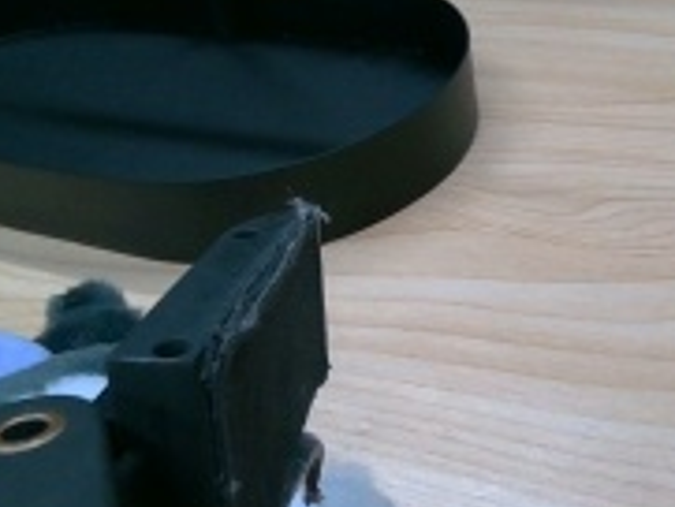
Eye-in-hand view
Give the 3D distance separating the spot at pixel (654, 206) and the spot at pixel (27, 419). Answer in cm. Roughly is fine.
21 cm
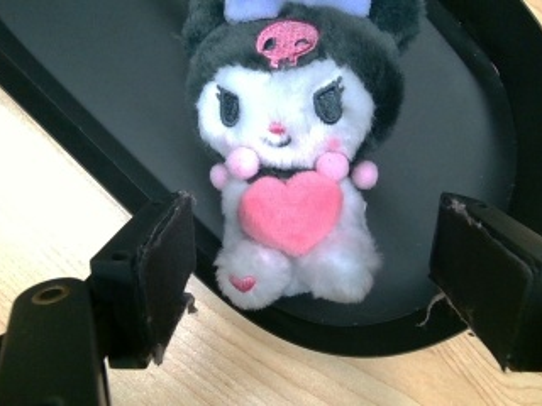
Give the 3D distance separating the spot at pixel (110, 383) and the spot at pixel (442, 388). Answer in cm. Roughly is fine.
15 cm
